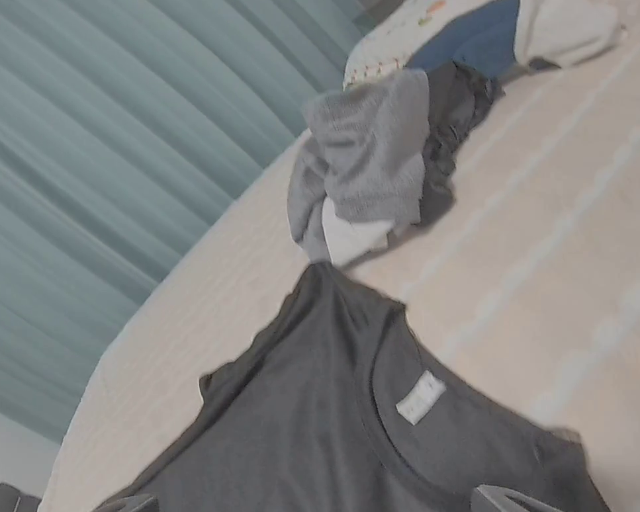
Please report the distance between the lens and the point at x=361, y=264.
37.0 cm
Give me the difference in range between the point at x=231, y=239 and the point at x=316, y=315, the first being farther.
53.5 cm
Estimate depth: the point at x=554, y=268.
20.4 cm
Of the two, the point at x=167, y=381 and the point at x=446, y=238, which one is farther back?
the point at x=167, y=381
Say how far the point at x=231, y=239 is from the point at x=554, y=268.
77.2 cm
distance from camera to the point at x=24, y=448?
162.3 cm
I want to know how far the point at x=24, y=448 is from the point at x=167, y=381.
232.8 cm
